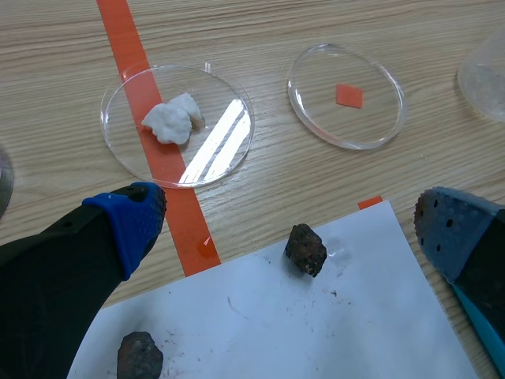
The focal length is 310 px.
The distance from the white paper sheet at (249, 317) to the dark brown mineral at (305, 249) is 46 mm.
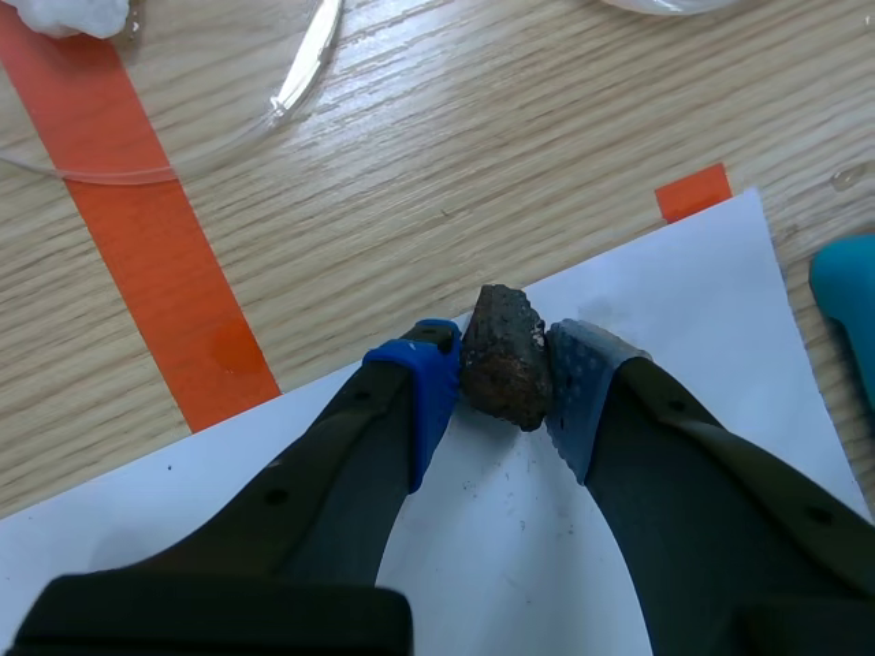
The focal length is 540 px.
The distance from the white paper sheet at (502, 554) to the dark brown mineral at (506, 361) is 46 mm.
